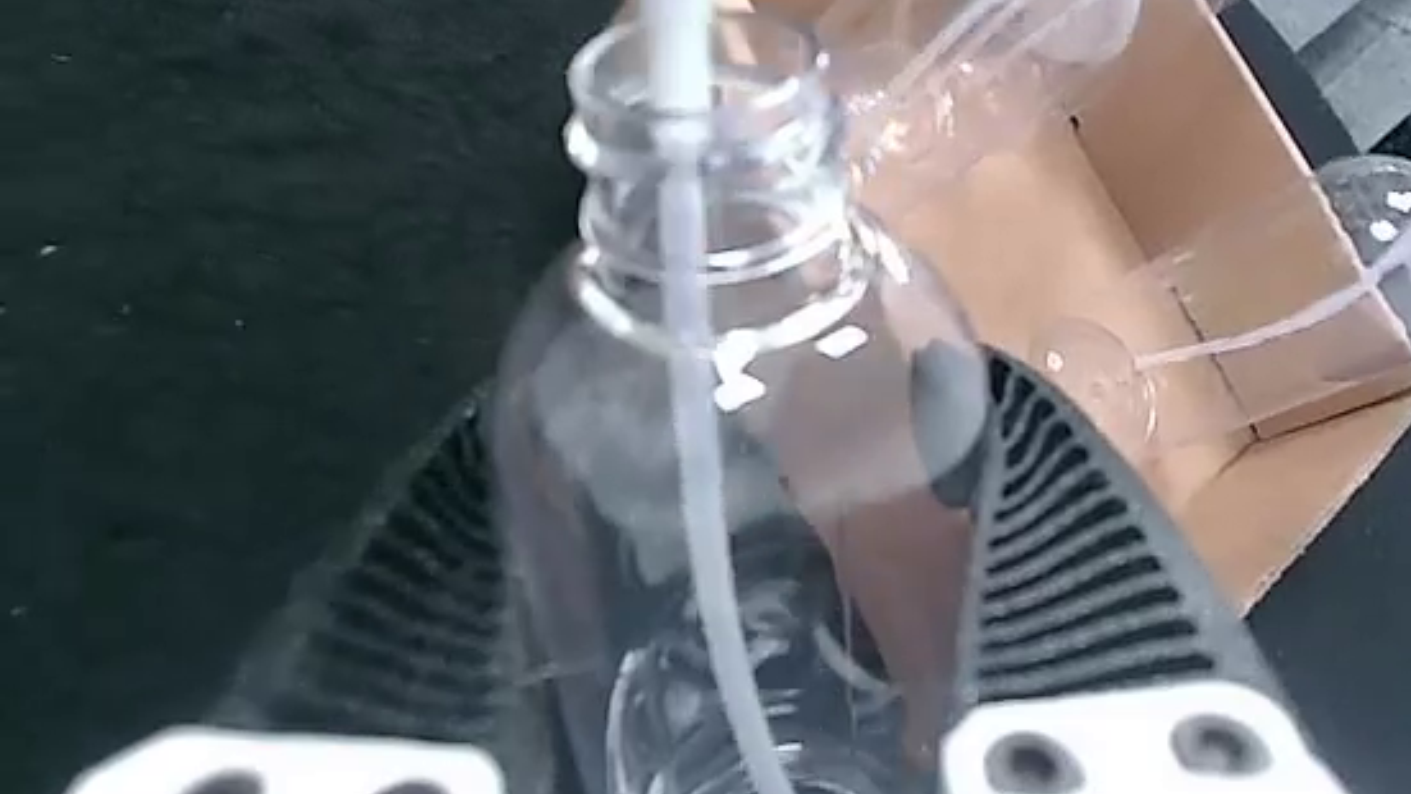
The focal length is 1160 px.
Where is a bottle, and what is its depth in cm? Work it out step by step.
Pixel: (1350, 275)
Opposite edges: (1318, 173), (1398, 368)
Apparent size = √((1398 − 1318)² + (368 − 173)²) = 211 px
True size ≈ 4.2 cm
Distance from the camera = focal length × true size ÷ apparent size = 1160 × 4.2 ÷ 211 = 23.1 cm
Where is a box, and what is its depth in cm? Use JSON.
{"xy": [1181, 142], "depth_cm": 30.9}
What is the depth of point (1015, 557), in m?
0.102
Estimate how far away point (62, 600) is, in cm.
16.3
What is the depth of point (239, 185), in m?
0.202
